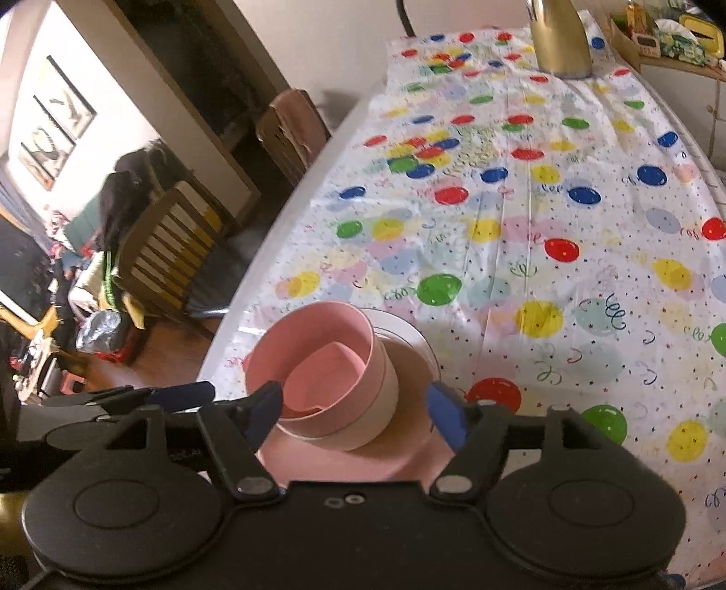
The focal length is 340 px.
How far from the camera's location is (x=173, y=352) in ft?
5.917

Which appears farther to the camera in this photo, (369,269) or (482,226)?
(369,269)

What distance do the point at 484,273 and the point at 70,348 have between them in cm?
374.7

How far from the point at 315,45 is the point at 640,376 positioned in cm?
141.4

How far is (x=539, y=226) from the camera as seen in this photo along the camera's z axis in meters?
0.358

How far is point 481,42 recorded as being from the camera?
699mm

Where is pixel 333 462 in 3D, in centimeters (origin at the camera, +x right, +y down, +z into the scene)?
(-2.0, 13.6, 27.9)

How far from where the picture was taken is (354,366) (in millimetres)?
277

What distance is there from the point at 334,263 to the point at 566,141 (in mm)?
422

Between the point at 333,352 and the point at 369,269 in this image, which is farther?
the point at 369,269

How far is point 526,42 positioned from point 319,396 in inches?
39.41

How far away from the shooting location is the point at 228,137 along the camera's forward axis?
2.993 metres

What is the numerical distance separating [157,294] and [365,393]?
114.6cm

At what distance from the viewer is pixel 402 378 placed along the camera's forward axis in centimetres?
29.0

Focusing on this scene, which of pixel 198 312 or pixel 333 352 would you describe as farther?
pixel 198 312

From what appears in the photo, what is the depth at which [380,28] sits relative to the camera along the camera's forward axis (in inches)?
35.07

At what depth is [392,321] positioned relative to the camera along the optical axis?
33.7cm

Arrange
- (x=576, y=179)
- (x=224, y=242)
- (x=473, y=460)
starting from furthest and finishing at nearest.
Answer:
(x=224, y=242) > (x=576, y=179) > (x=473, y=460)

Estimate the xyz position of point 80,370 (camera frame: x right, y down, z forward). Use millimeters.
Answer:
(-2605, 579, 2366)

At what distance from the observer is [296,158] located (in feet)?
3.889

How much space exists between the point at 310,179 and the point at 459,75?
18.61 inches

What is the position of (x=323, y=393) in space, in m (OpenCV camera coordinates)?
(-0.027, 0.070, 0.273)

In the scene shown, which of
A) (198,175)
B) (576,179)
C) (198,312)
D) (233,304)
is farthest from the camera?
(198,175)
